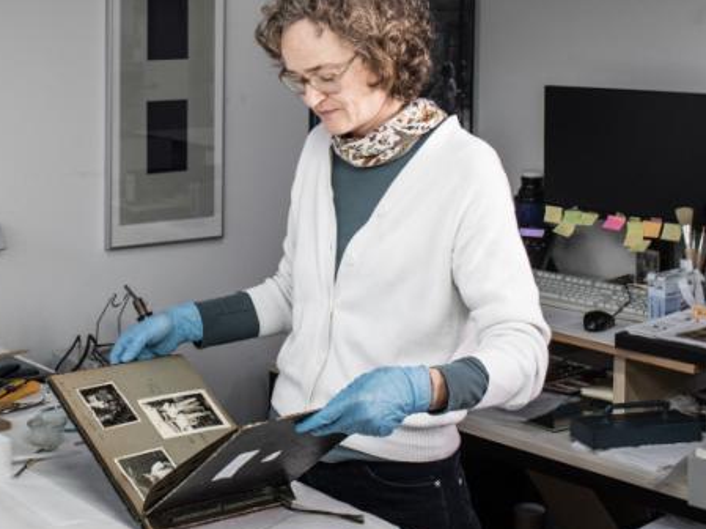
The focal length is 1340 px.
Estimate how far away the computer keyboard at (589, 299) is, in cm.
361.5
